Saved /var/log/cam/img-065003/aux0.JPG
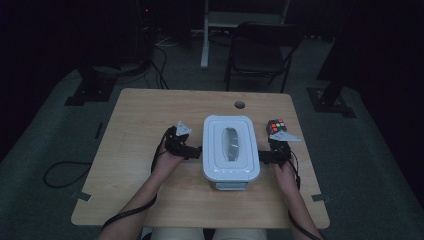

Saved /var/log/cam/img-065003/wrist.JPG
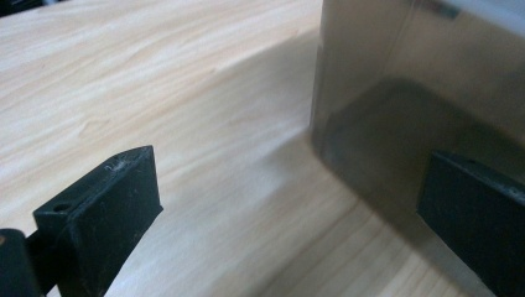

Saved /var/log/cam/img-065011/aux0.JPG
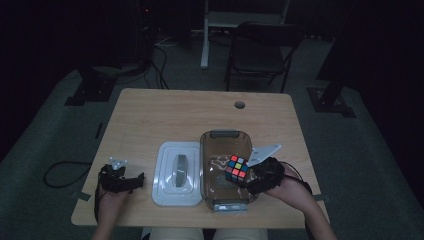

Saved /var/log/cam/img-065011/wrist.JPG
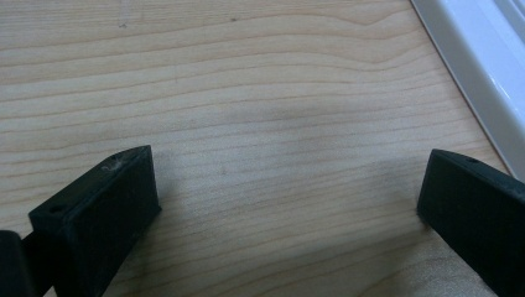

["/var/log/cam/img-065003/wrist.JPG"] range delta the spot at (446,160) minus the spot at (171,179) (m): -0.094
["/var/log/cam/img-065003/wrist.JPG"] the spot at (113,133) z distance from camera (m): 0.187
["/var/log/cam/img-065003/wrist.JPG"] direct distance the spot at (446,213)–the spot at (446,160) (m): 0.015
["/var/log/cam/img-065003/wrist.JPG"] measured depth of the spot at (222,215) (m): 0.156
